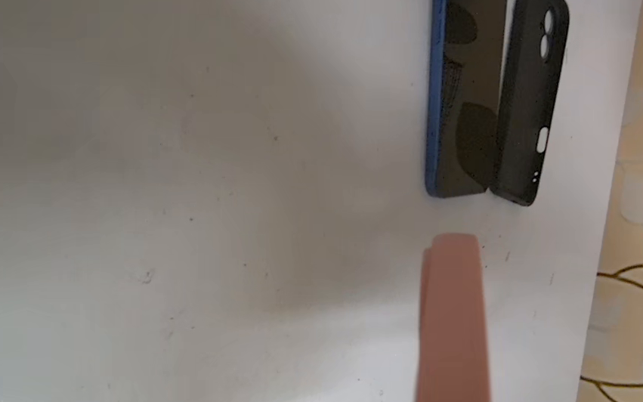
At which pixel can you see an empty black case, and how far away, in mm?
(533, 79), 385 mm

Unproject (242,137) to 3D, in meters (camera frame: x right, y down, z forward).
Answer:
(-0.028, -0.021, 0.203)

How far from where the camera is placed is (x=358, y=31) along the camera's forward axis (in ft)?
0.80

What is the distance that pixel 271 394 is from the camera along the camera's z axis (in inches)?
8.68

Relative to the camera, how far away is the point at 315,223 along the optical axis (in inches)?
9.17

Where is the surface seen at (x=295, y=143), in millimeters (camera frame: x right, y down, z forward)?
(-9, -21, 222)

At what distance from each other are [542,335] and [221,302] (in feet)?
1.25

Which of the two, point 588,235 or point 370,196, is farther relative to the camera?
point 588,235

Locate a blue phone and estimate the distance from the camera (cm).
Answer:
(463, 55), 29.9 cm

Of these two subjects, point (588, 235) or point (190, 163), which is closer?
point (190, 163)

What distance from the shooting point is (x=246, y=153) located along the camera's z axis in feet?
0.67

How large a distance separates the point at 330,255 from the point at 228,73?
0.09m

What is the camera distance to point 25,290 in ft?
0.51

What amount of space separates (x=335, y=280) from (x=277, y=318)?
0.123 feet

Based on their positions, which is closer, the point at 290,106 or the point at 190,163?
the point at 190,163

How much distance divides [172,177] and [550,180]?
0.36m

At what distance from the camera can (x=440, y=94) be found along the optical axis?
0.28 m

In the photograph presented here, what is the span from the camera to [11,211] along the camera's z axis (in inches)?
6.05

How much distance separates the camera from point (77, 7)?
164 mm
